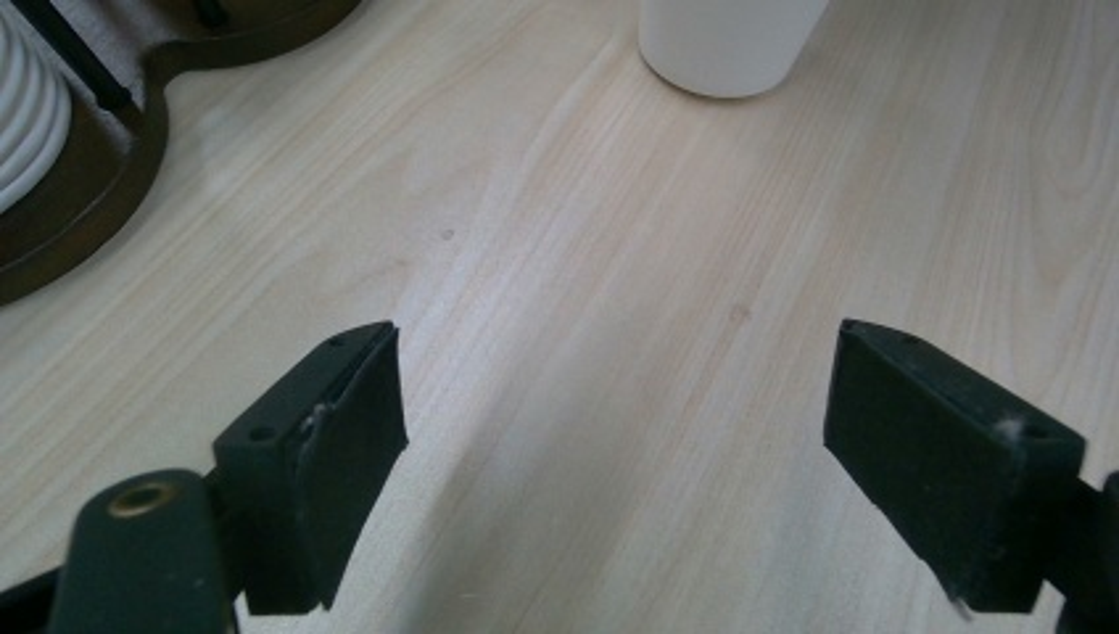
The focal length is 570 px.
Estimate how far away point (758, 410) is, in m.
0.149
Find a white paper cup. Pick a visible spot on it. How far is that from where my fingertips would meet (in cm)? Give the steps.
Where the fingertips would meet: pixel (608, 355), depth ~ 11.4 cm
White paper cup: pixel (721, 46), depth ~ 17.0 cm
Forward = object depth - fingertip depth = 17.0 - 11.4 = 5.6 cm
Right of the fingertips ~ 3.9 cm
Down from the fingertips ~ -8.8 cm
Total distance = sqrt(forward**2 + right**2 + down**2) = sqrt(5.6**2 + 3.9**2 + (-8.8)**2) = 11.1 cm
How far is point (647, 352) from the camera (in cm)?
15.3
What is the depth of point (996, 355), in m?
0.162
